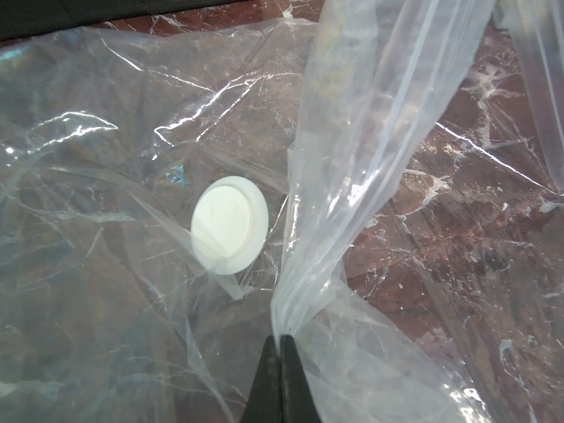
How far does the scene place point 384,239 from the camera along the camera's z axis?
0.606ft

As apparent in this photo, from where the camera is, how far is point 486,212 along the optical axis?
198 millimetres

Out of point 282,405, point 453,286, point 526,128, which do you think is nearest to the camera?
point 282,405

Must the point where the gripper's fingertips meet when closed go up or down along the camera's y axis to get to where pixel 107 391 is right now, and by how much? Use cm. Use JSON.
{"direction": "down", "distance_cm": 5.2}

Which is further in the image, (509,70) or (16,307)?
(509,70)

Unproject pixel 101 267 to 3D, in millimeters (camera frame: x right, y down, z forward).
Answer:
(-128, 37, 165)

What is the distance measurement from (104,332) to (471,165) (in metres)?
0.312

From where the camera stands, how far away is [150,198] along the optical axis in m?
0.184

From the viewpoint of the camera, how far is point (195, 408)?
0.141 m

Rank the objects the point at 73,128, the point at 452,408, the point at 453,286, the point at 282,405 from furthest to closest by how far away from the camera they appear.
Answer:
the point at 73,128, the point at 453,286, the point at 452,408, the point at 282,405

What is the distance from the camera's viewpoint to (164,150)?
7.85 inches

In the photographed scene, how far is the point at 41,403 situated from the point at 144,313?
2.67 inches

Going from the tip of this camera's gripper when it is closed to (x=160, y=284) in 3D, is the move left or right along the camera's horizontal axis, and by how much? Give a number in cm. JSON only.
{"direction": "left", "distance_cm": 8.3}

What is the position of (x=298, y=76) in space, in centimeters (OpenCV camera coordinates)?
(1.6, -12.7, 23.7)

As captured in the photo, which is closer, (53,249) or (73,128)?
(53,249)

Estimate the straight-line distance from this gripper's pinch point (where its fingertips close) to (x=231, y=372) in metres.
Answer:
0.075

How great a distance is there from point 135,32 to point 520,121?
0.398m

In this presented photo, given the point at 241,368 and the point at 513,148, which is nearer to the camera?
the point at 241,368

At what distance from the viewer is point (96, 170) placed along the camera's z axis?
0.622 feet

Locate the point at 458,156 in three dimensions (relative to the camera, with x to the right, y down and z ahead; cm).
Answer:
(15.9, -4.6, 21.5)

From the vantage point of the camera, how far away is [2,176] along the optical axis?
7.19 inches

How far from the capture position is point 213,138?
0.207 m

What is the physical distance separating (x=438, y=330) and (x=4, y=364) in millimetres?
279

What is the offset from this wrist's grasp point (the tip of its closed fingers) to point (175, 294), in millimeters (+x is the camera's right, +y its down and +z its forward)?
(-72, 3, 66)

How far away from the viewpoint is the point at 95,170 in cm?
18.9

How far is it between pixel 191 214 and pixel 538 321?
0.857 ft

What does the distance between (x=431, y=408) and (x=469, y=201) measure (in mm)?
147
